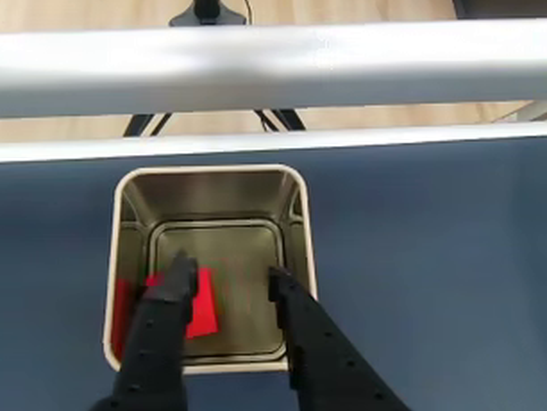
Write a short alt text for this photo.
A black two-fingered gripper reaches over an open square tin with something red inside, on a dark blue surface.
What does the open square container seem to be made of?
It seems to be made of shiny metal.
40 cm: is the spot at (x=67, y=308) farther than that from the camera?
no
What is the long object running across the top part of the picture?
A silver rail
Report the depth value at the container located at (x=213, y=204). In centimetres, please.
19.8 cm
